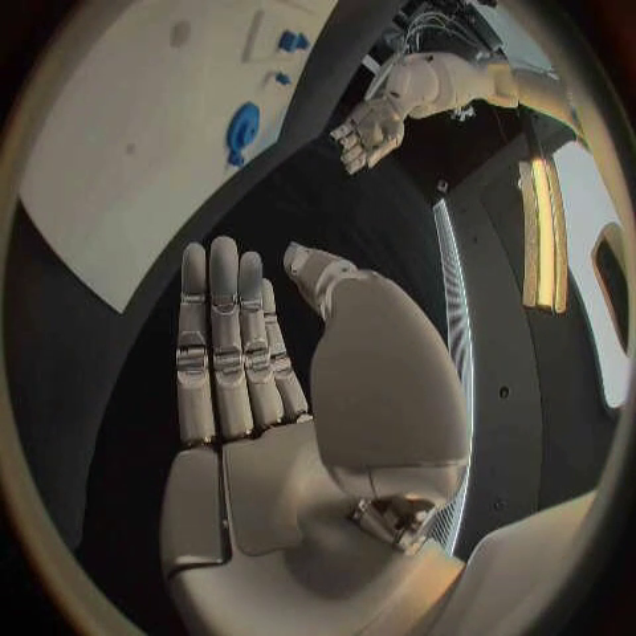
Q: How far from the camera would you say the point at column 167, row 208 is?
A: 6.2 inches
Q: what depth is the point at column 198, row 153 at
A: 6.0 inches
Q: Find the depth of the point at column 183, row 160.
A: 5.5 inches
